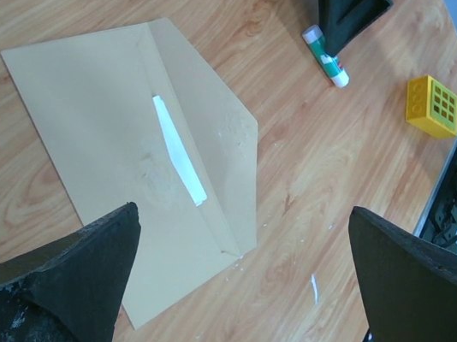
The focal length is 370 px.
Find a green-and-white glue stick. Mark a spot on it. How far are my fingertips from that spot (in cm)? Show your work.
Where the fingertips would meet: pixel (243, 214), depth ≈ 14.9 cm
Green-and-white glue stick: pixel (314, 39), depth ≈ 40.4 cm
Ahead = object depth - fingertip depth = 40.4 - 14.9 = 25.5 cm
Right of the fingertips ≈ 7.5 cm
Down from the fingertips ≈ -16.1 cm
Straight-line distance = sqrt(ahead^2 + right^2 + down^2) = sqrt(25.5^2 + 7.5^2 + (-16.1)^2) = 31.1 cm
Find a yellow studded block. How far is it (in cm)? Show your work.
Position in the image: (433, 103)
Edges: (431, 135), (435, 79)
Apparent size = sqrt((435 - 431)^2 + (135 - 79)^2) = 56 px
Physical size ≈ 8.3 cm
Depth = focal length * physical size / apparent size = 370 * 8.3 / 56 = 54.8 cm
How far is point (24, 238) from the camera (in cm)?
24.3
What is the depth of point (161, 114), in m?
0.307
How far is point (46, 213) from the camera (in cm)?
25.2
